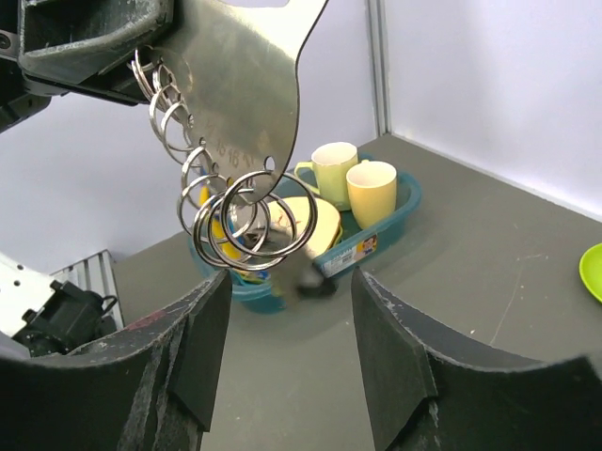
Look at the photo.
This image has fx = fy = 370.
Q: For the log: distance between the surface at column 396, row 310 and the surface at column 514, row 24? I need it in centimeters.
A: about 67.2 centimetres
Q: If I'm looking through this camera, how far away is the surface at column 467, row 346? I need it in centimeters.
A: about 8.2 centimetres
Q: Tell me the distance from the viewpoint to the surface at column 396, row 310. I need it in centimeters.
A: about 10.5 centimetres
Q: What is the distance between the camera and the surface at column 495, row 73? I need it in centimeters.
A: about 64.8 centimetres
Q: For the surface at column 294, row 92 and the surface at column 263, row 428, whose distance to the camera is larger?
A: the surface at column 263, row 428
